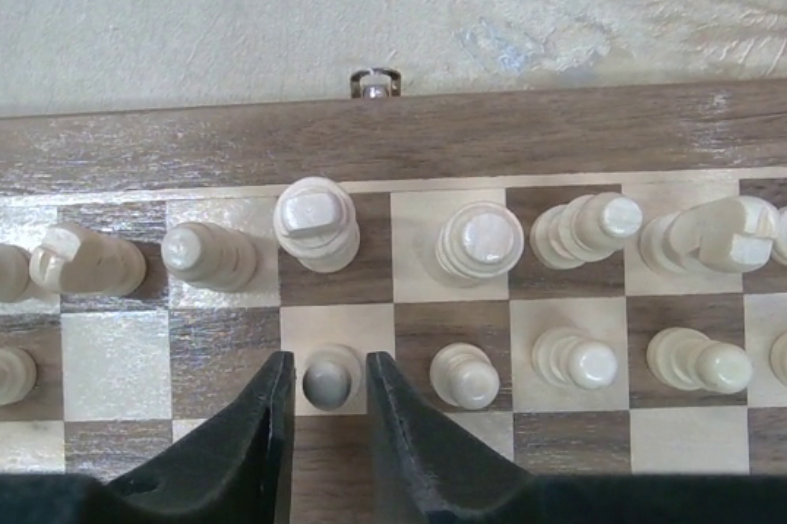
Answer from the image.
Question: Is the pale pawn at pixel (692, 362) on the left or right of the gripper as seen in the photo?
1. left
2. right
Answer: 2

